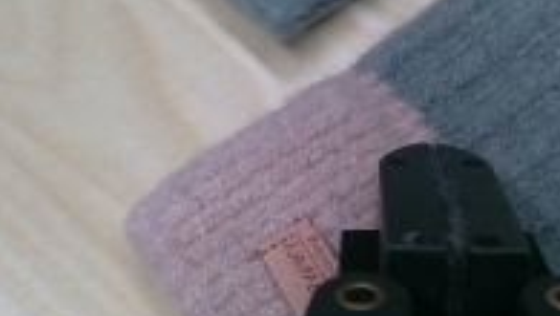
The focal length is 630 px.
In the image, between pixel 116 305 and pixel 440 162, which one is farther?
pixel 116 305

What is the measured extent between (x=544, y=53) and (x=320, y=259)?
0.062 m

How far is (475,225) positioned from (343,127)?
0.134 ft

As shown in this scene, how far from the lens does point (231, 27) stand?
0.491 feet

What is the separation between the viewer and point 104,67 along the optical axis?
150mm

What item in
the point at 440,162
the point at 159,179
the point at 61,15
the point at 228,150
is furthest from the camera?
the point at 61,15

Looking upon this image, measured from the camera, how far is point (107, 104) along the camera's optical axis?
0.477 ft

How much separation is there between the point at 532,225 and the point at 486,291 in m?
0.032

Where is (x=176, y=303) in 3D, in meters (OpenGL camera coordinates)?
(-0.019, -0.028, -0.123)

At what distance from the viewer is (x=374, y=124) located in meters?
0.113

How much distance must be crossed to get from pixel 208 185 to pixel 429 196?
0.137 ft

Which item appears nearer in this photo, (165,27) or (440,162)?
(440,162)

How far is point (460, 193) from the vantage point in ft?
0.277

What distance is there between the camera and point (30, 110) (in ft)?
0.484

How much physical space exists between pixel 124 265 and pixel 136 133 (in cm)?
2.9

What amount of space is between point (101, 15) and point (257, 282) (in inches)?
3.45

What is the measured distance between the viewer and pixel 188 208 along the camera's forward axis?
0.111m

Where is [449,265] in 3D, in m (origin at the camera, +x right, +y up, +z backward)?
(0.020, -0.013, -0.072)

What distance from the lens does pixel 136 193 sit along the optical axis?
0.446 feet

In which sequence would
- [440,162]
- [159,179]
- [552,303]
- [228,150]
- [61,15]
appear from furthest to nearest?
1. [61,15]
2. [159,179]
3. [228,150]
4. [440,162]
5. [552,303]

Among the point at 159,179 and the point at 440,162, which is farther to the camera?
the point at 159,179

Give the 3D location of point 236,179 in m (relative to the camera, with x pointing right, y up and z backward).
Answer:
(-0.007, -0.004, -0.110)

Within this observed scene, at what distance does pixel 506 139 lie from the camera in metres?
0.109
